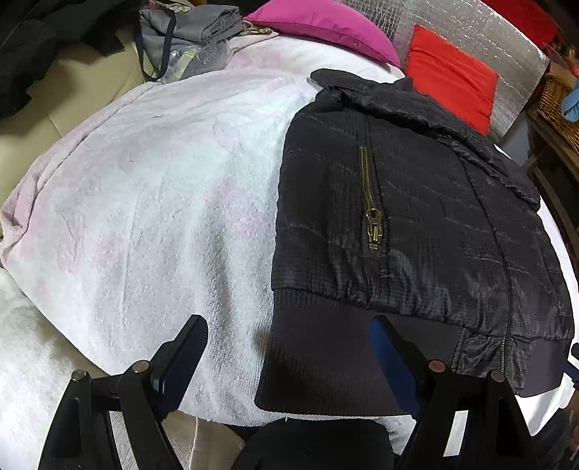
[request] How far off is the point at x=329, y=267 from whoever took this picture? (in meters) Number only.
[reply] 0.133
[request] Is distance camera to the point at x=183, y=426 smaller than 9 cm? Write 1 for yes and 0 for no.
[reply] 0
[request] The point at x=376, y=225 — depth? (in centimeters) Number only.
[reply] 15.7
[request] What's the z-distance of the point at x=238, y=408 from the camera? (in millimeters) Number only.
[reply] 126
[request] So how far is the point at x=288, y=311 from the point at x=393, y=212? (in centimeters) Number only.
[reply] 11.3
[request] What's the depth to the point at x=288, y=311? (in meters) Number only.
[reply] 0.121
